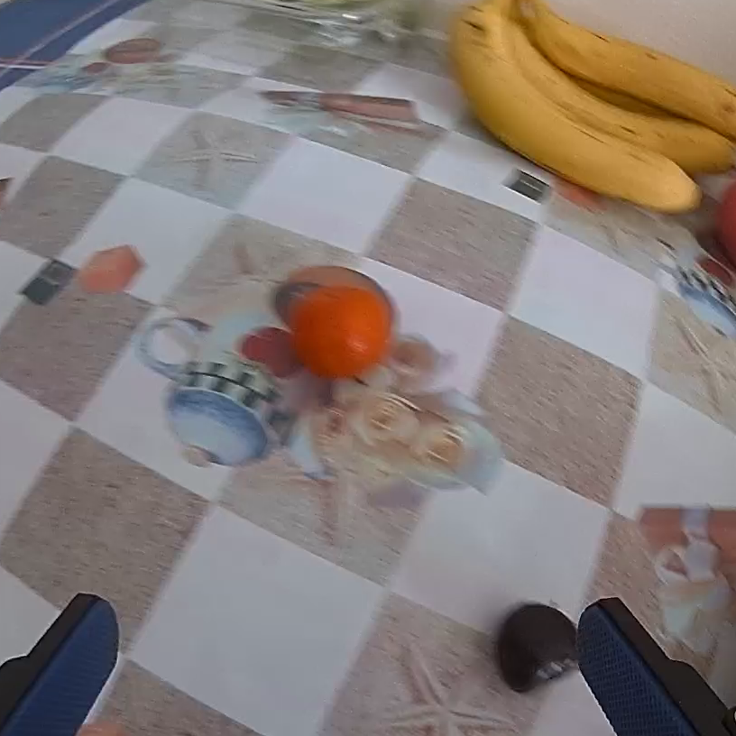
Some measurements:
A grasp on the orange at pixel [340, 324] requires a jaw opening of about 3.5 cm.
